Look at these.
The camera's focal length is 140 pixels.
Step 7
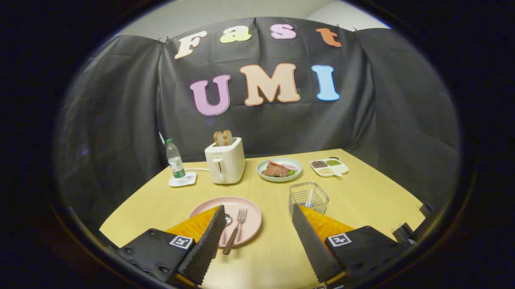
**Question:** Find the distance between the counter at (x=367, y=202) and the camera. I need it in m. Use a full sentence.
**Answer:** The counter at (x=367, y=202) is at a depth of 0.293 metres.

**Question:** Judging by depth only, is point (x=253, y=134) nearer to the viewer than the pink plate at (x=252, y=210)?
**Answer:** No

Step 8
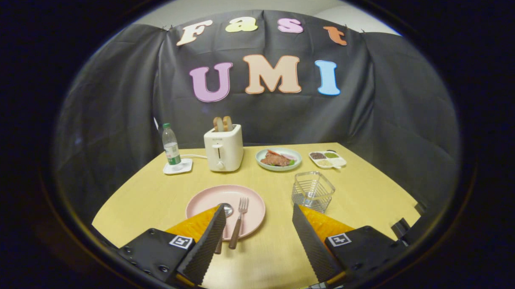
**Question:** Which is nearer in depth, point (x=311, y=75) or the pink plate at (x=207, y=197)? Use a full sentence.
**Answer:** Comparing how far point (x=311, y=75) and the pink plate at (x=207, y=197) are from the camera, the nearer is the pink plate at (x=207, y=197).

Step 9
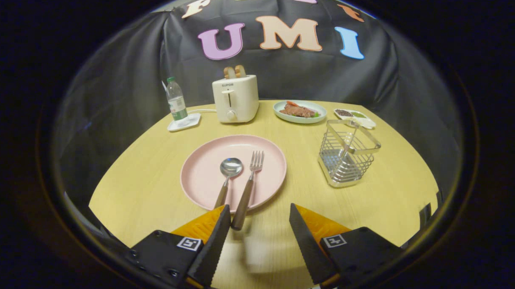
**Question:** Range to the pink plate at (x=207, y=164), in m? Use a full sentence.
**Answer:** The estimated depth of the pink plate at (x=207, y=164) from the camera is 0.289 metres.

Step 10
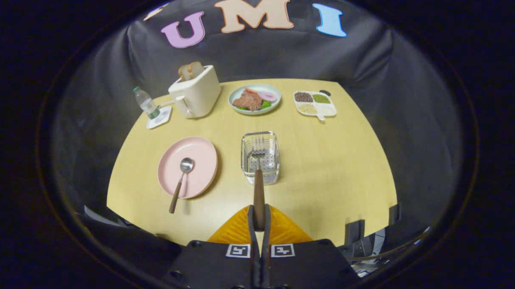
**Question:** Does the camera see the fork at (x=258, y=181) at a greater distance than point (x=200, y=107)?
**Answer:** No

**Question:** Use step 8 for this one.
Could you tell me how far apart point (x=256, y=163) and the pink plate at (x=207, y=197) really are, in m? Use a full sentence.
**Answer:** The pink plate at (x=207, y=197) lies at a distance from point (x=256, y=163) of about 0.285 metres.

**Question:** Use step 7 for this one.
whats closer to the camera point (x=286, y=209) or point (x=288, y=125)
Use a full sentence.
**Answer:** Comparing point (x=286, y=209) and point (x=288, y=125), the smaller distance from the camera belongs to point (x=286, y=209).

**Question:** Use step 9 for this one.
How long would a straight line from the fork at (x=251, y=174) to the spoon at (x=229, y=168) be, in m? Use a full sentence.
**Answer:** The distance separating the fork at (x=251, y=174) and the spoon at (x=229, y=168) is roughly 0.050 metres.

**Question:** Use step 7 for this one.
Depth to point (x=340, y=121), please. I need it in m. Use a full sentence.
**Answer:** Point (x=340, y=121) appears at a camera distance of 0.792 metres.

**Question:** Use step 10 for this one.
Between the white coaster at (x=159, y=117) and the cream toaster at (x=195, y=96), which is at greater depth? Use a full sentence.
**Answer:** Comparing how far the white coaster at (x=159, y=117) and the cream toaster at (x=195, y=96) are from the camera, the farther is the white coaster.

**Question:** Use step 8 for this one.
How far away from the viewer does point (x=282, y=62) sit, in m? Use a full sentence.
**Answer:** Point (x=282, y=62) has a depth from the camera of 0.728 metres.

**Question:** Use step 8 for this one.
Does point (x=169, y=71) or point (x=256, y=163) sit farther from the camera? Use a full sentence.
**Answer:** Of point (x=169, y=71) and point (x=256, y=163), the camera is farther from point (x=169, y=71).

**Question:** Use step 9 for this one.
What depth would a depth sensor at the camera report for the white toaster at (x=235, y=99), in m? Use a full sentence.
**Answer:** The camera is separated from the white toaster at (x=235, y=99) by 0.397 metres.

